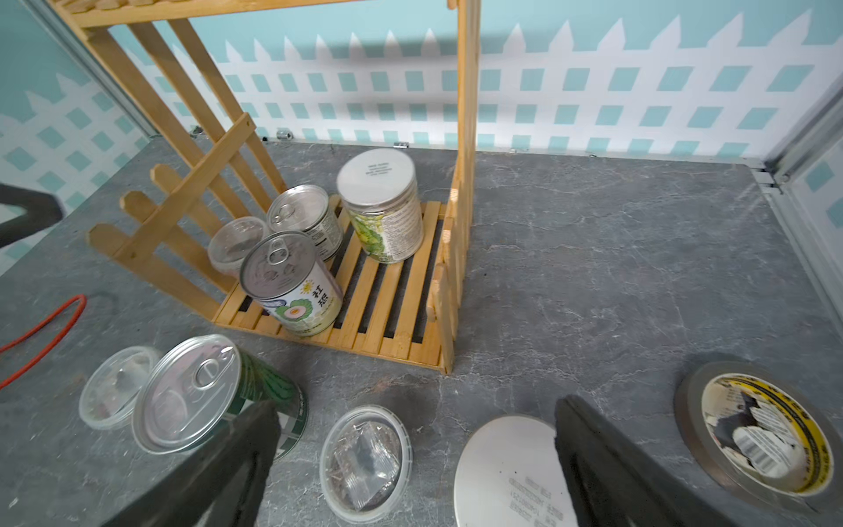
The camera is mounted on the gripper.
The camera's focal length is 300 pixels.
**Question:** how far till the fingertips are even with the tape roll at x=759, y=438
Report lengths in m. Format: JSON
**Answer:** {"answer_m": 0.091}

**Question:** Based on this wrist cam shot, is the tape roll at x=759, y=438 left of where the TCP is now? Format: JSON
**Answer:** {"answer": false}

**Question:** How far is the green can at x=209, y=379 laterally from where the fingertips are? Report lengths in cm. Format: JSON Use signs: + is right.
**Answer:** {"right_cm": -15.2}

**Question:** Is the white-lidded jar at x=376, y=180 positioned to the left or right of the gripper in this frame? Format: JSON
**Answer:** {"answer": "left"}

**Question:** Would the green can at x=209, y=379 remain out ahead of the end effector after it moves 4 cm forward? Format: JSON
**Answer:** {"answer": true}

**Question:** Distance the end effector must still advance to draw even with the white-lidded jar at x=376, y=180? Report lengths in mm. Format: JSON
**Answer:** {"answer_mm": 250}

